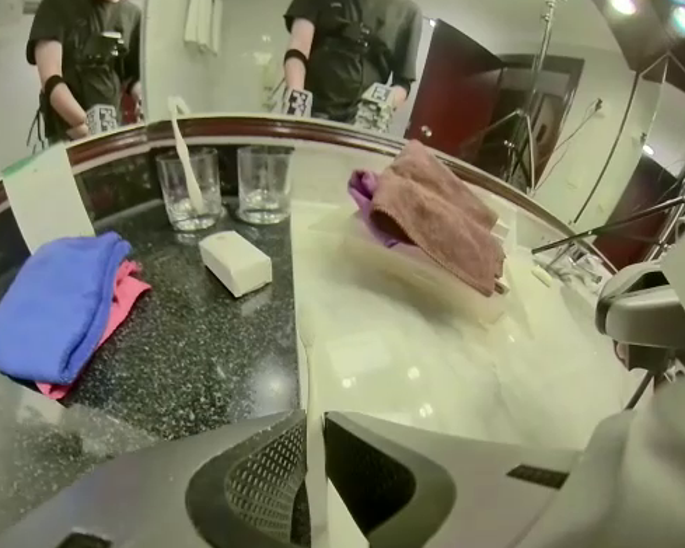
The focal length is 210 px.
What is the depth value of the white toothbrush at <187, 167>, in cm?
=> 19.5 centimeters
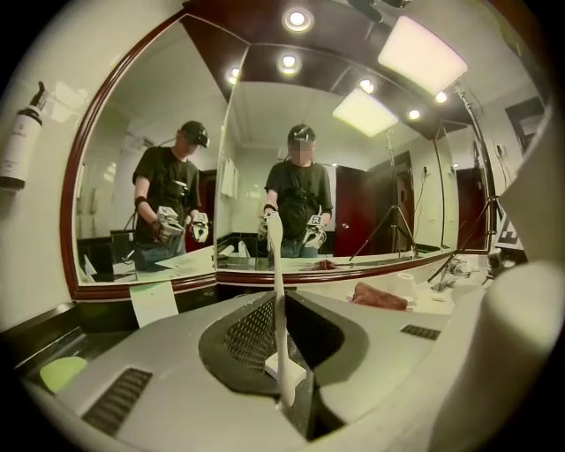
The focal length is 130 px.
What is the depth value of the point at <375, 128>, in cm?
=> 75.2 centimeters
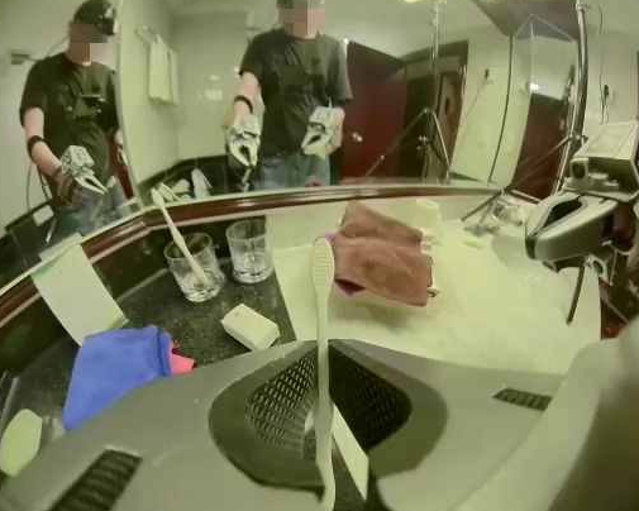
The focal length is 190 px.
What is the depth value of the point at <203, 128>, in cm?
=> 122.3 centimeters
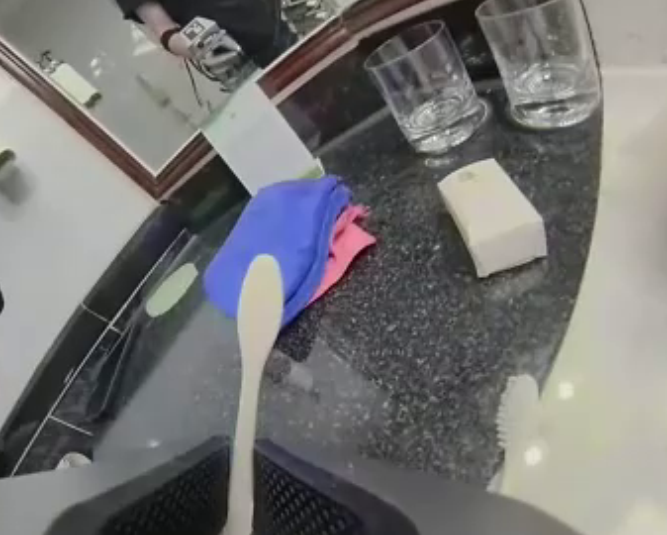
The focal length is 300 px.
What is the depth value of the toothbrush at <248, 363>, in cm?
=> 11.0 centimeters
